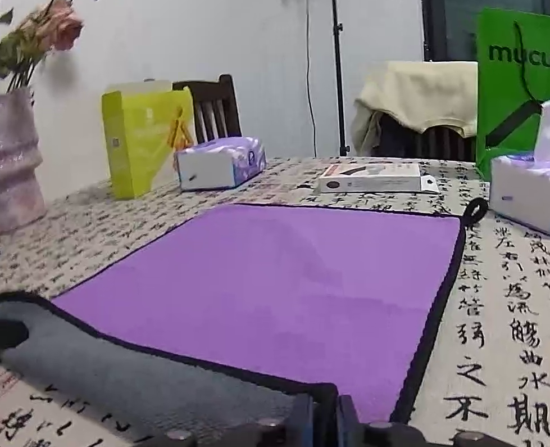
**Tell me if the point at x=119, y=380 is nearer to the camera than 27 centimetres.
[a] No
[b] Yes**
[b] Yes

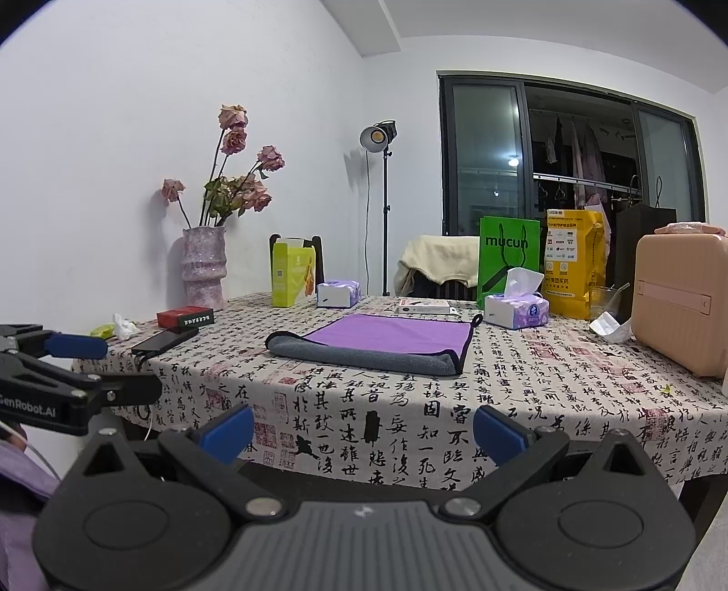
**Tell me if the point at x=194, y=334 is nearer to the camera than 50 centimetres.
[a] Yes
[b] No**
[b] No

